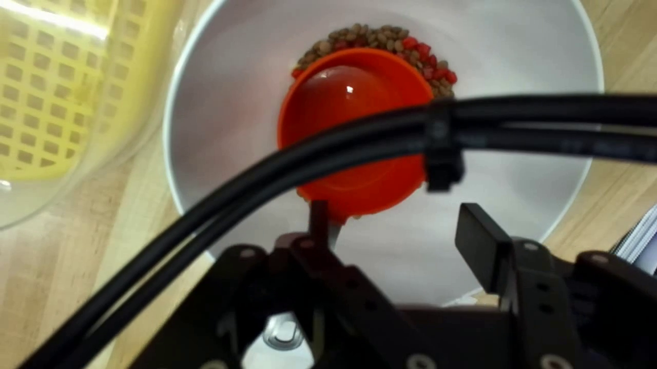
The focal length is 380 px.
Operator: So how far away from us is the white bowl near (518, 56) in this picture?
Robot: approx. 0.172 metres
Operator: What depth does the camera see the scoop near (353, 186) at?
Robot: approx. 0.201 metres
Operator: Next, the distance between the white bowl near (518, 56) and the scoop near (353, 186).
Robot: approx. 0.099 metres
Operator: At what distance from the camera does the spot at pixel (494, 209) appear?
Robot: approx. 0.209 metres
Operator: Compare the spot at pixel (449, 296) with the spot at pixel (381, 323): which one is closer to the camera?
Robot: the spot at pixel (381, 323)
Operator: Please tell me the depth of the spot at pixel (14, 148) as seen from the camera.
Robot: approx. 0.201 metres
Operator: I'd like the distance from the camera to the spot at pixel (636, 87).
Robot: approx. 0.226 metres
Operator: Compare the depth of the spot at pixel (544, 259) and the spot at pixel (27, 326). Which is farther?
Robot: the spot at pixel (27, 326)
